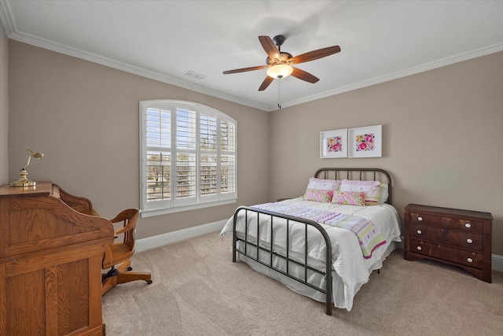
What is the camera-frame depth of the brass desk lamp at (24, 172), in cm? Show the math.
Edge pixels: (32, 150), (21, 187)
Actual size across the view ≈ 27.2 cm
Size in pixels = √((32 − 21)² + (187 − 150)²) = 39 px
Focal length ≈ 210 px
Depth = focal length × actual size / size in pixels = 210 × 27.2 / 39 = 146.5 cm
